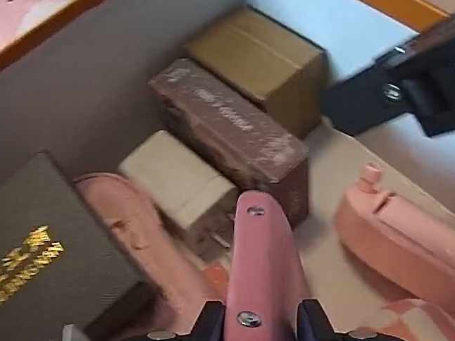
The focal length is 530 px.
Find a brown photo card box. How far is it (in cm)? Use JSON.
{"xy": [235, 134], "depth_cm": 23.3}
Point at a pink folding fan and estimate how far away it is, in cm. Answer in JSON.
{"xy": [260, 261], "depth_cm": 14.0}
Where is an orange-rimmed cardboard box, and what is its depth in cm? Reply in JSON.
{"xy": [52, 28], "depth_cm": 20.6}
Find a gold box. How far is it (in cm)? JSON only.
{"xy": [264, 64], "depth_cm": 25.2}
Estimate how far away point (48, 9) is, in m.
0.298
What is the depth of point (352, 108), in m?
0.160
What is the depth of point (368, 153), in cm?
28.2
